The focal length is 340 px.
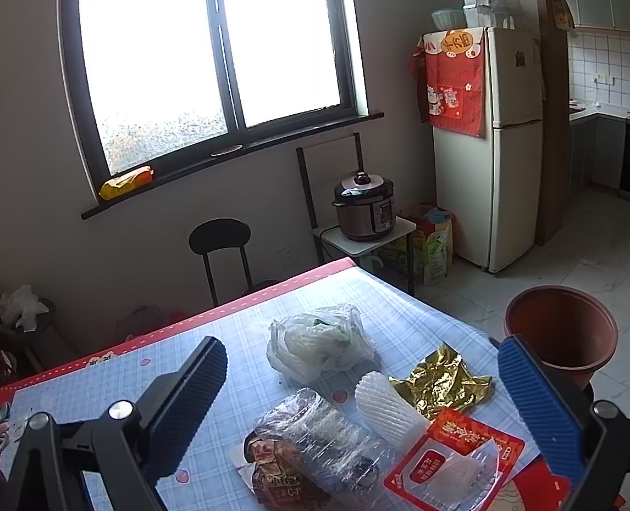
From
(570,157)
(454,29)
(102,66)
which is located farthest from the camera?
(570,157)

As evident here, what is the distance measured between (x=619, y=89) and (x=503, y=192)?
254.1cm

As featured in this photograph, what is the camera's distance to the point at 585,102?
8.187 feet

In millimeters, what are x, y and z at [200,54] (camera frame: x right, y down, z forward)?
(-572, -927, 1323)

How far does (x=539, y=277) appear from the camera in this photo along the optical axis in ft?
5.48

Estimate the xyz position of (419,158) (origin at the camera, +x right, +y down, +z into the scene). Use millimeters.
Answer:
(640, -607, 1971)

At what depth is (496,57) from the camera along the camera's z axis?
3.897ft

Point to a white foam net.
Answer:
[385,407]

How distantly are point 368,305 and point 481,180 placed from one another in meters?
1.27

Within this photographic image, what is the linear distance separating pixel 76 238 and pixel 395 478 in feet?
4.82

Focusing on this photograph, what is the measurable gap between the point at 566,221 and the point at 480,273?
105.6cm

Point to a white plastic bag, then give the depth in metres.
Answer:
(320,342), 0.540 metres

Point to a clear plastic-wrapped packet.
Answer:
(320, 449)

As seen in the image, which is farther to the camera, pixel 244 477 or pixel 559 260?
pixel 559 260

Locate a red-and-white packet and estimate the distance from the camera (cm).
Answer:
(454, 465), 36.0 cm

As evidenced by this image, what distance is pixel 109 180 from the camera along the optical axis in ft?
4.15

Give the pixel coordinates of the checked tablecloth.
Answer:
(88, 398)

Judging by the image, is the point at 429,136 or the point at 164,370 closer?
the point at 164,370

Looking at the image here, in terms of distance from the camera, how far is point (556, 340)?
0.66 meters

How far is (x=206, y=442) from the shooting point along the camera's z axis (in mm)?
480

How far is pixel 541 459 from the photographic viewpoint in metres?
0.32

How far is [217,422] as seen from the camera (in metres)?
0.51
